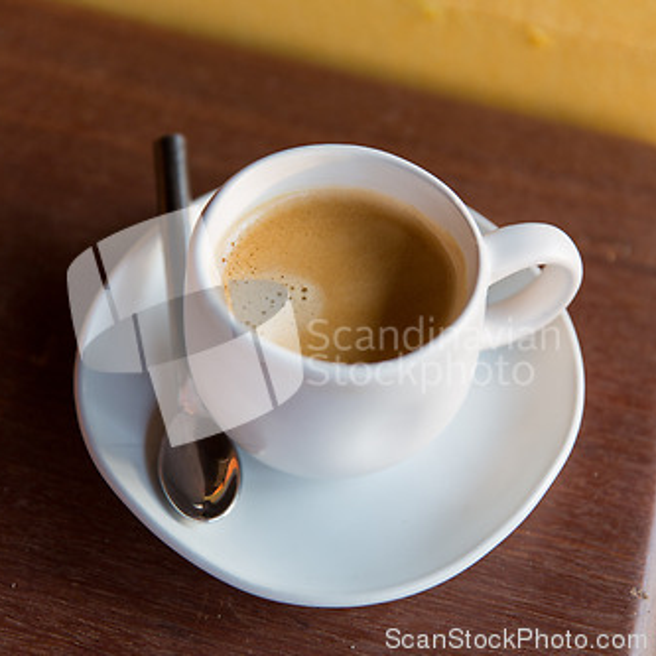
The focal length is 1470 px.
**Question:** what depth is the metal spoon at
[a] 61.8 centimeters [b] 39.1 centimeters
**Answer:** b

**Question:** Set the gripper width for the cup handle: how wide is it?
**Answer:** 2.3 centimeters

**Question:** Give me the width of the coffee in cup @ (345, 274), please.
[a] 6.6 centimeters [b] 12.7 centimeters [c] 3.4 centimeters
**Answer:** a

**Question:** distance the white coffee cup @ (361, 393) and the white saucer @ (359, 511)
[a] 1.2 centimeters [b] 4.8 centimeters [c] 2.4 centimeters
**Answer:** b

